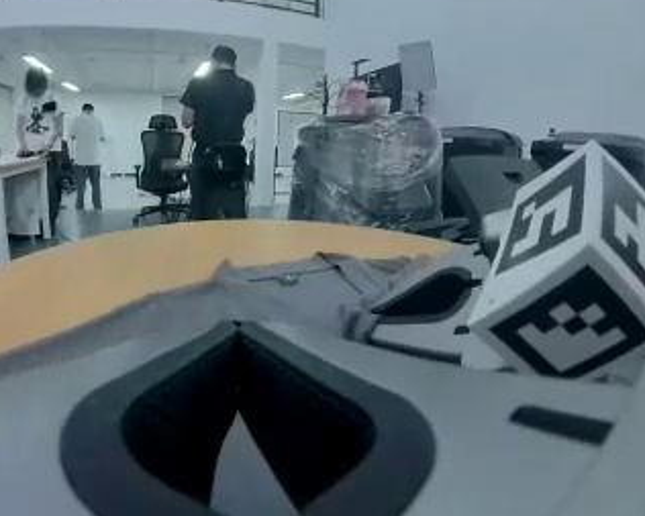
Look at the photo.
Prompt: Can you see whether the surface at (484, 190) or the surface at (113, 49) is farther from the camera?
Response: The surface at (113, 49)

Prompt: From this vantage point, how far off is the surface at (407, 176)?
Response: 1.28 metres

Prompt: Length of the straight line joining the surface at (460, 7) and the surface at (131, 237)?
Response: 3.00 metres

